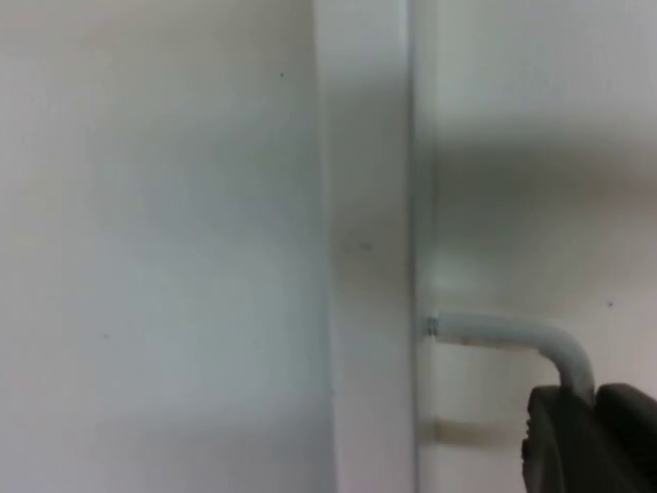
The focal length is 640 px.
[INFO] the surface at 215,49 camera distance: 0.163 metres
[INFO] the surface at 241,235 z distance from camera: 0.171 metres
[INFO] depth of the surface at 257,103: 0.162 metres
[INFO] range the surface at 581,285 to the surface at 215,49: 0.105 metres
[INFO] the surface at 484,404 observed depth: 0.159 metres
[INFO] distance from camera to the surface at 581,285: 0.146 metres
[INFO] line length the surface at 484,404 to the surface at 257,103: 0.094 metres
